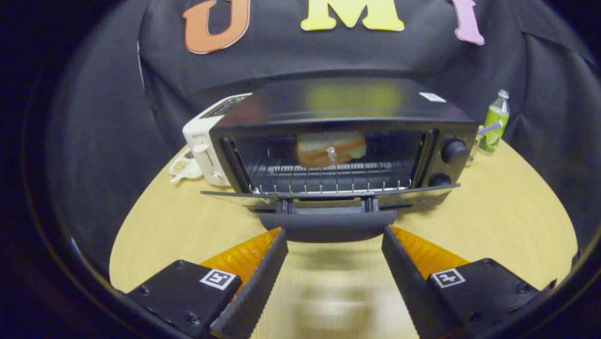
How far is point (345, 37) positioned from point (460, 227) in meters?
0.70

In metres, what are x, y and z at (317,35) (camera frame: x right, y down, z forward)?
(0.030, -0.510, 0.493)

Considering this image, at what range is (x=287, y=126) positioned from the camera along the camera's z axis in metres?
0.19

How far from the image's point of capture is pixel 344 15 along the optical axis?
43.5 centimetres

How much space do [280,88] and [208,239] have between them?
13.02 inches

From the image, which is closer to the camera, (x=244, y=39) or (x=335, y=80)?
(x=335, y=80)

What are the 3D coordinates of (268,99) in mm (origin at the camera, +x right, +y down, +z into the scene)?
(-50, -115, 264)

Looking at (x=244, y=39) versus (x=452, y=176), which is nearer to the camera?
(x=452, y=176)

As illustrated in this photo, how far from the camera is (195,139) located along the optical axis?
1.022 ft

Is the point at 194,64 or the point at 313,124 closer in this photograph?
the point at 313,124

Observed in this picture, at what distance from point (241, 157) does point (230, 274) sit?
187 millimetres

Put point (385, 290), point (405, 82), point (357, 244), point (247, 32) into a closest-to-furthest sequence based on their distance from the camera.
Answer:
point (385, 290), point (357, 244), point (405, 82), point (247, 32)

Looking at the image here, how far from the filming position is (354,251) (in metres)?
0.25

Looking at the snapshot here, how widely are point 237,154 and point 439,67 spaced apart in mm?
777

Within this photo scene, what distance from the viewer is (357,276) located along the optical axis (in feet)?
0.70

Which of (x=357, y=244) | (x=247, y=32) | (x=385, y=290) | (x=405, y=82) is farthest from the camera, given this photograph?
(x=247, y=32)

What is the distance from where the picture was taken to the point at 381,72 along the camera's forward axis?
0.55 m

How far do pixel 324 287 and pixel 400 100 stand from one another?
0.30 m

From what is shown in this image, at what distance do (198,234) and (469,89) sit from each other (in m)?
1.07

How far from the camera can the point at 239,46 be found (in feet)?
1.71

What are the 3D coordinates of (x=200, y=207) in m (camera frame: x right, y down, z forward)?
(-0.215, 0.093, 0.358)

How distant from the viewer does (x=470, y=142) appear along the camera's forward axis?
170 mm

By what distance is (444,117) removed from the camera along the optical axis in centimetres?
16.8
